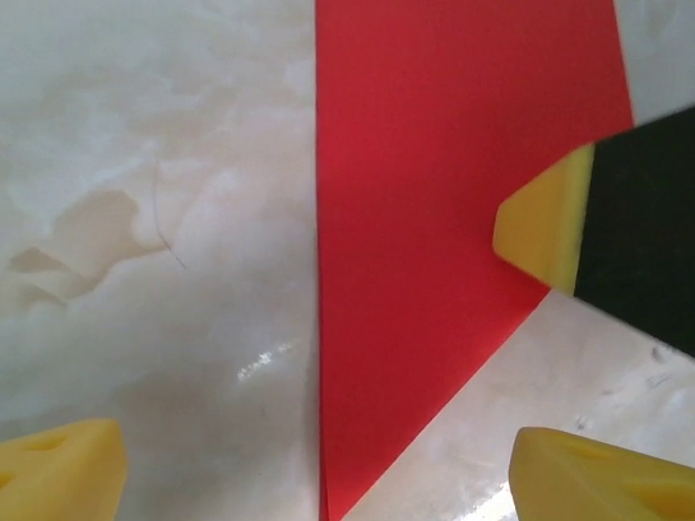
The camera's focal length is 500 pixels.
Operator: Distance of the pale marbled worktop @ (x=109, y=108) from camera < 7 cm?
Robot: No.
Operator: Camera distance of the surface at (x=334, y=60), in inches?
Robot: 7.4 in.
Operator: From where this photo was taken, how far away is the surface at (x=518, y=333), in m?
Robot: 0.184 m.
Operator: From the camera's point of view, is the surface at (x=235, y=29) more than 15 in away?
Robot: No.
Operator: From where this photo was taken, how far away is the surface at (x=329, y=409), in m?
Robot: 0.157 m.
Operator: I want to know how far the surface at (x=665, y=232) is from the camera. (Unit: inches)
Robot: 3.9 in.
